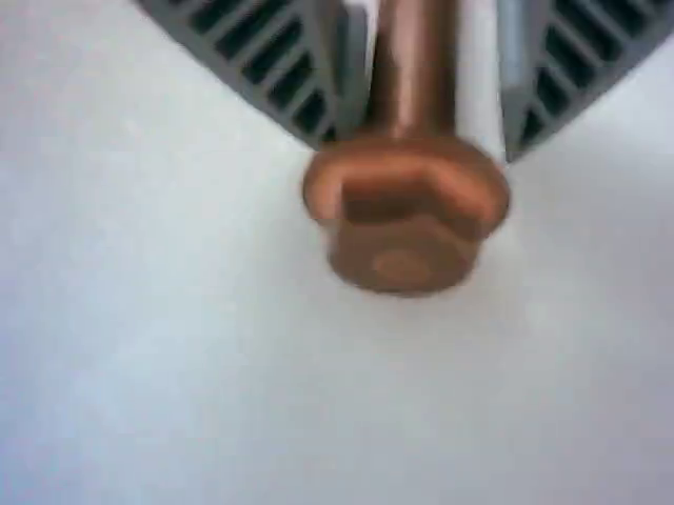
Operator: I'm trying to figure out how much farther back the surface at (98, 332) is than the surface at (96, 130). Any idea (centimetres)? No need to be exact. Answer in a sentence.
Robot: How much farther the surface at (98, 332) is than the surface at (96, 130) from the camera: 3 cm.
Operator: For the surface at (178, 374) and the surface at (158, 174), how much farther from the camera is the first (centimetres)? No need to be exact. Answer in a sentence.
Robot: The distance from the camera to the surface at (178, 374) exceeds that to the surface at (158, 174) by 3 cm.
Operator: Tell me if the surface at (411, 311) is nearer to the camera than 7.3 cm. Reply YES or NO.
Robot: NO.
